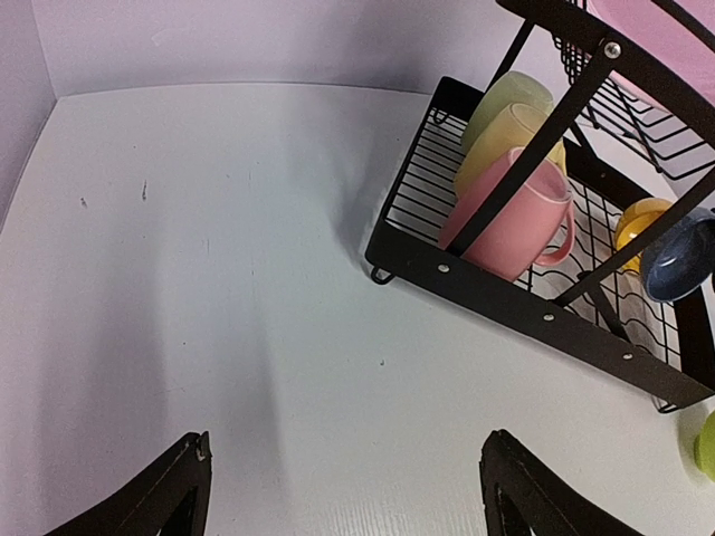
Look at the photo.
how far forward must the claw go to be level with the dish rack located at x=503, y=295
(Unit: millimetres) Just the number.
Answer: 171
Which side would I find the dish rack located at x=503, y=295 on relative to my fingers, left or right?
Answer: right
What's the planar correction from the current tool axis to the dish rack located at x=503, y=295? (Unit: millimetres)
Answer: right: 117, down: 50
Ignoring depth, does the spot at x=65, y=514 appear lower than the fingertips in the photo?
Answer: yes
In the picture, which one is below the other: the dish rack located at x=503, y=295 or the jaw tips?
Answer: the jaw tips
